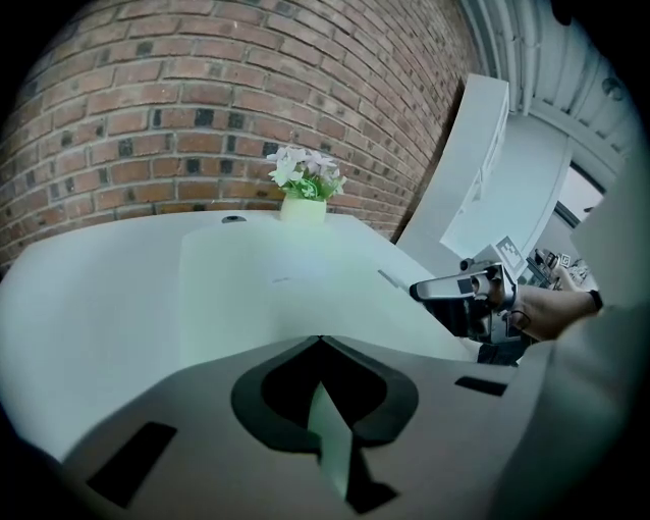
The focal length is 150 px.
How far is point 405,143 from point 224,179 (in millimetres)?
789

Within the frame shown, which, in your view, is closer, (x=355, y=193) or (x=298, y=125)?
(x=298, y=125)

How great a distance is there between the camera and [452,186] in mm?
688

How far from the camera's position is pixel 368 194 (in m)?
0.673

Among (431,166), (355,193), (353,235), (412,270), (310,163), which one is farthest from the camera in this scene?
(431,166)

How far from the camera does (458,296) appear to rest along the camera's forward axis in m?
0.152

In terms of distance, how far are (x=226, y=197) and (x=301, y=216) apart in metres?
0.220

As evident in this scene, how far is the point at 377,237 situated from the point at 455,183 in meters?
0.705

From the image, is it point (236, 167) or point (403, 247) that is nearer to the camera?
point (236, 167)

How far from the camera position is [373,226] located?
0.868m

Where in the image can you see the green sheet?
(327, 422)

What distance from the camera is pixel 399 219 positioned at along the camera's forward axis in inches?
39.58

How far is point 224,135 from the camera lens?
26.4 cm

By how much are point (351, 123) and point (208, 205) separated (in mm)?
517

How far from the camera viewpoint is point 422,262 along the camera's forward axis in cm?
93.2

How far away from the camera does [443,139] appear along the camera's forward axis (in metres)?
0.714

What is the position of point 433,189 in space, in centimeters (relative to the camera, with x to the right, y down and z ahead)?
(66.8, -43.5, 78.2)

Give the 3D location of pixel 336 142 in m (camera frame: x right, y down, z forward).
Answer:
(0.040, -0.390, 0.433)
